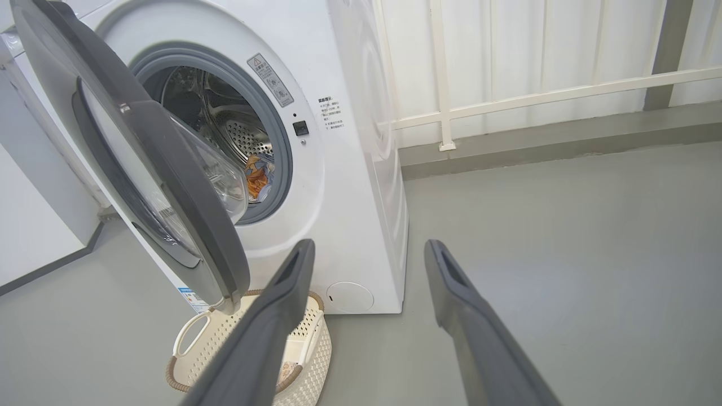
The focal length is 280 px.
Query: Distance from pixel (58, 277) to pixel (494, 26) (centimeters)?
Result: It comes to 221.4 centimeters.
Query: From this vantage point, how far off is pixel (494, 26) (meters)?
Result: 0.965 meters or so.
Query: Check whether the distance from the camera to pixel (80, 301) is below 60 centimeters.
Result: nope
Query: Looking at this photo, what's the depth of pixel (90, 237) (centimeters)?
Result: About 144.7 centimeters from the camera.
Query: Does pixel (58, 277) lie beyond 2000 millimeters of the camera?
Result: nope
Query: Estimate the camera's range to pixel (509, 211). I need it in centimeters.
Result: Approximately 88.0 centimeters.
